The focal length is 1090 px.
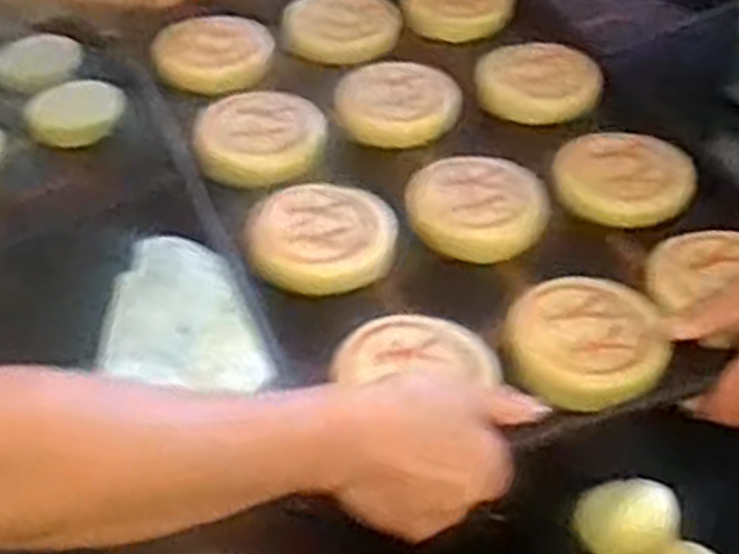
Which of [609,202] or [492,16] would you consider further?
[492,16]

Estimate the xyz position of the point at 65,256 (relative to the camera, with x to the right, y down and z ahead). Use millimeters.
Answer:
(-299, -20, 1066)

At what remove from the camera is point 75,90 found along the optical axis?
116.1 cm

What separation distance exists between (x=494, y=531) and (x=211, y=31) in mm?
486

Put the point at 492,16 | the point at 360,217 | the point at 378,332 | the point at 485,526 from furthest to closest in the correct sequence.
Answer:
the point at 492,16 > the point at 485,526 > the point at 360,217 > the point at 378,332

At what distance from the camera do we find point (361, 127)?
35.81 inches

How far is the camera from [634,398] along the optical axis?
2.261ft

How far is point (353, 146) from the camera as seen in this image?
3.072 feet

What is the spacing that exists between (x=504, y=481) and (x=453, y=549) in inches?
11.13

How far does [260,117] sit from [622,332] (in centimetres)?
33.7

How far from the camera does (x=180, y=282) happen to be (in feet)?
3.578

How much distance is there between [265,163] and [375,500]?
1.151ft

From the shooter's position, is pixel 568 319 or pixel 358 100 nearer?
pixel 568 319

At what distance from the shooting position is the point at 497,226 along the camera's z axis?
0.799m

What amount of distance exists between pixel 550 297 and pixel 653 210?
0.503ft

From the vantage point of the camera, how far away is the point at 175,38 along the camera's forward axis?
3.088 ft

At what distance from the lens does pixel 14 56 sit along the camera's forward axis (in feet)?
4.103

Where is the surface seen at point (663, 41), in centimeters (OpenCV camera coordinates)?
(39.0, -31.2, 143.0)

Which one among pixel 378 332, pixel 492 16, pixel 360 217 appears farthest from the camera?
pixel 492 16

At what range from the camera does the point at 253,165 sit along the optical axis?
0.855 m

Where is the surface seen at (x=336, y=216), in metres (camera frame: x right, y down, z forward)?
(-0.024, -0.045, 0.795)

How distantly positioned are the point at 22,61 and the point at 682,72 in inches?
33.16

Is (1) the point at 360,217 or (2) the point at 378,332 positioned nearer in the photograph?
(2) the point at 378,332
